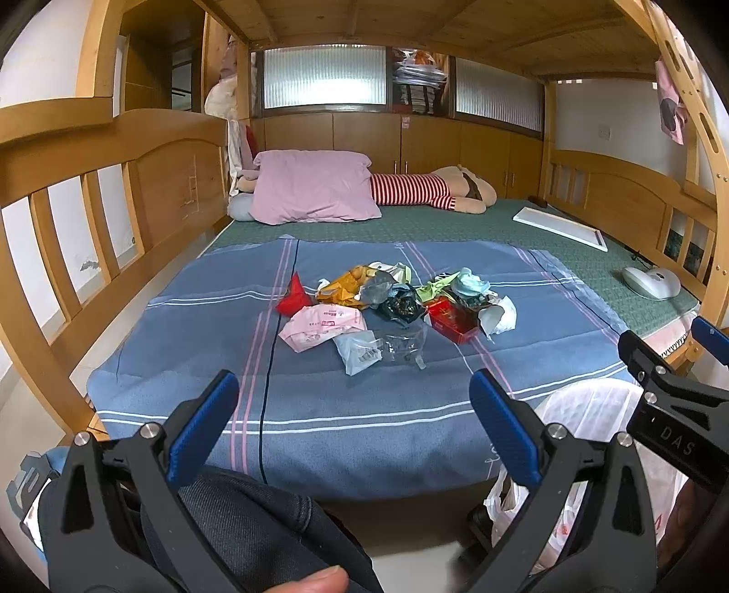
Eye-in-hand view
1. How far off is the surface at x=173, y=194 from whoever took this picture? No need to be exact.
Around 26 inches
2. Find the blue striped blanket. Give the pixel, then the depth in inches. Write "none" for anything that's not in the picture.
x=318, y=410, 13 inches
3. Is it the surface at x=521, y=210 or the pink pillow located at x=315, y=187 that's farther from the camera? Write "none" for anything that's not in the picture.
The surface at x=521, y=210
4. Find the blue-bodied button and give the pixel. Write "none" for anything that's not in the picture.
none
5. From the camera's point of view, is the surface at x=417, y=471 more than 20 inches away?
No
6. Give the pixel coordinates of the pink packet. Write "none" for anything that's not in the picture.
x=318, y=326
